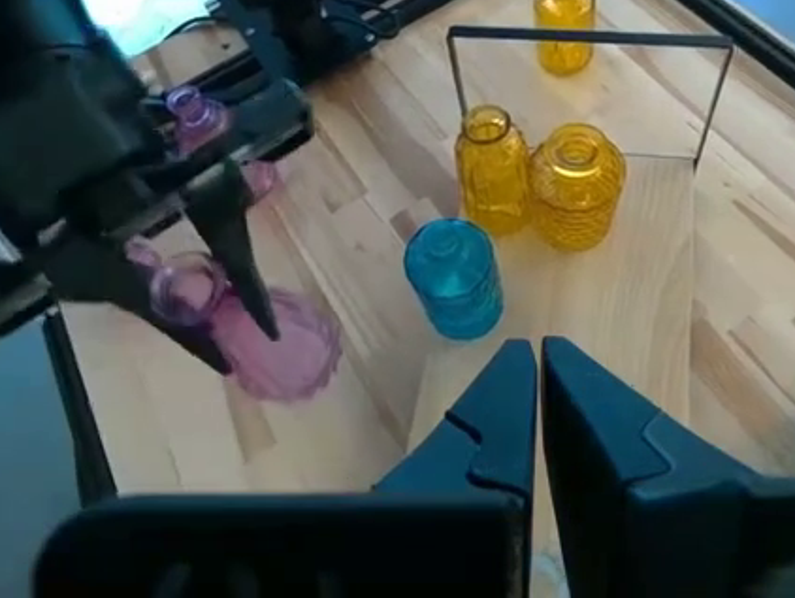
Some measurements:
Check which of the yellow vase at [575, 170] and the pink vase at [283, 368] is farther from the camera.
yellow vase
